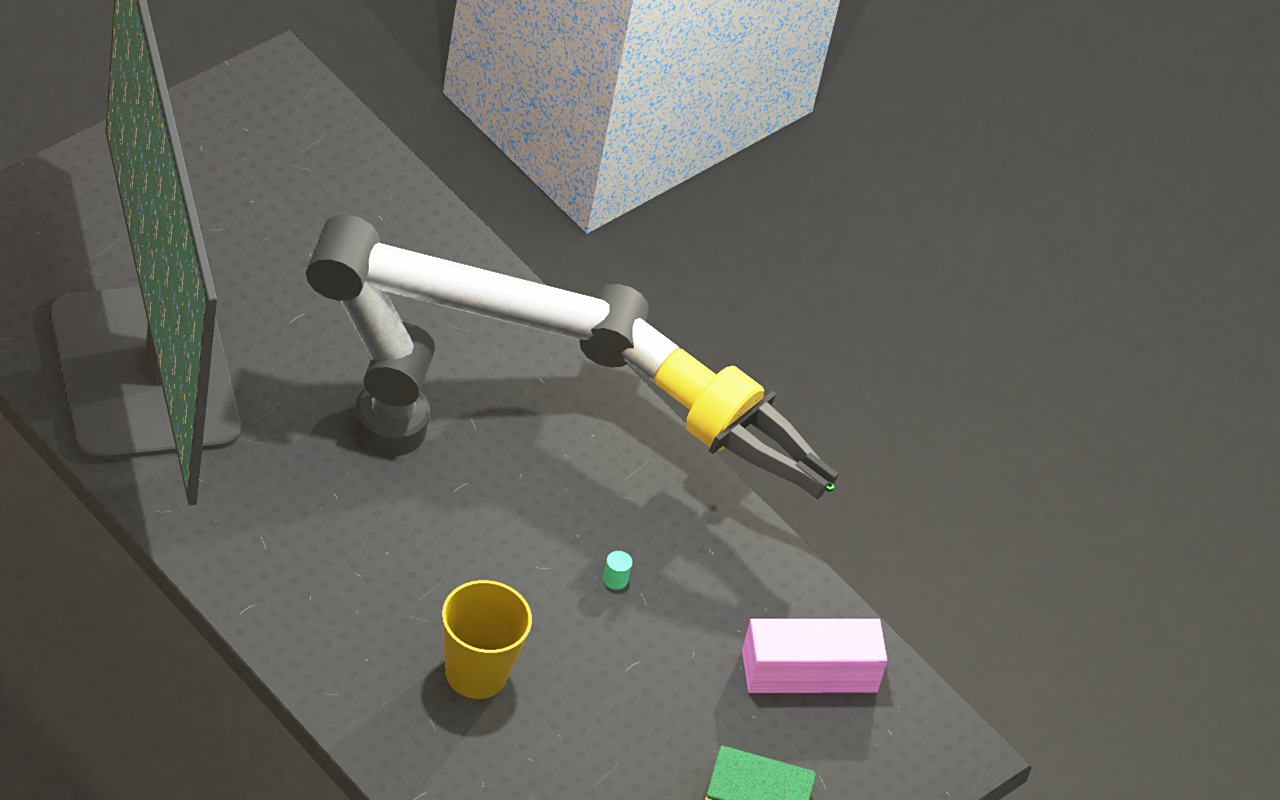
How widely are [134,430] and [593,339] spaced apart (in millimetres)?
478

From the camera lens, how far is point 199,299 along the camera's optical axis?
3.995 metres

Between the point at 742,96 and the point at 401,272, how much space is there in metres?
1.339

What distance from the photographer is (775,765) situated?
415.9 cm

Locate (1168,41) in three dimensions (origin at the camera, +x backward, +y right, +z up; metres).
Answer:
(-5.848, 0.726, 0.492)

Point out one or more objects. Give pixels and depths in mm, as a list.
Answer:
- monitor (164, 320): 4214 mm
- cup (483, 636): 4225 mm

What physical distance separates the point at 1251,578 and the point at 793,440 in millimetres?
1114

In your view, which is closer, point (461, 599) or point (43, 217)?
point (461, 599)

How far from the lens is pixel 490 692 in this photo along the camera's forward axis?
165.28 inches

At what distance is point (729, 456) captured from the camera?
207.29 inches

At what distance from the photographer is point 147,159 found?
4.219m

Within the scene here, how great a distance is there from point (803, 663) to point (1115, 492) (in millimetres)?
1184

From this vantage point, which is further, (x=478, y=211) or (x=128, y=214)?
(x=478, y=211)

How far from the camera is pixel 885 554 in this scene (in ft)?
17.064

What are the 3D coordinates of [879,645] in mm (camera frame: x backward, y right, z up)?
(-4245, 239, -245)

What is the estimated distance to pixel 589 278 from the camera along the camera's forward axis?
542.0 cm

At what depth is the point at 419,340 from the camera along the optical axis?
14.176 ft

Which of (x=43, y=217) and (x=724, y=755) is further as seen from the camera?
(x=43, y=217)
